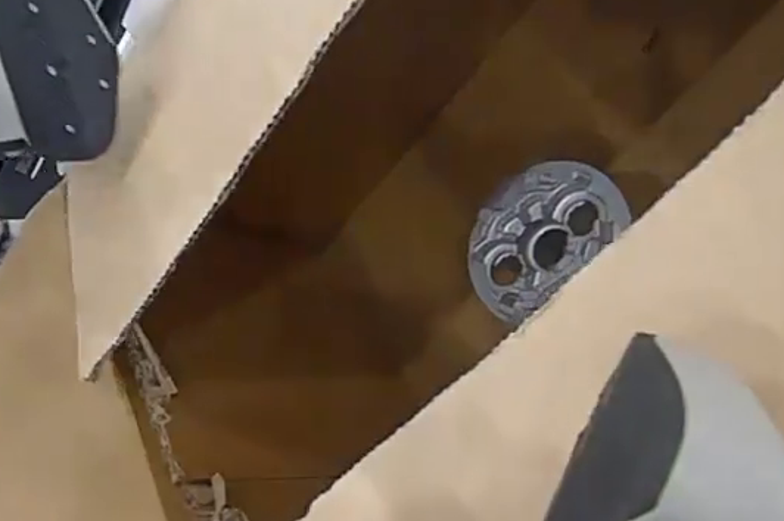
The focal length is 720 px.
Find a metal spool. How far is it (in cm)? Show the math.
Location: (547, 218)
Edge pixels: (475, 289), (601, 173)
Size in pixels = sqrt((601 - 475)**2 + (289 - 173)**2) = 171 px
Actual size ~ 6.1 cm
Distance from the camera = focal length * actual size / size in pixels = 720 * 6.1 / 171 = 25.7 cm
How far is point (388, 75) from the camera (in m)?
0.316
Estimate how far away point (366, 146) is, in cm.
34.3
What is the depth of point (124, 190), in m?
0.240
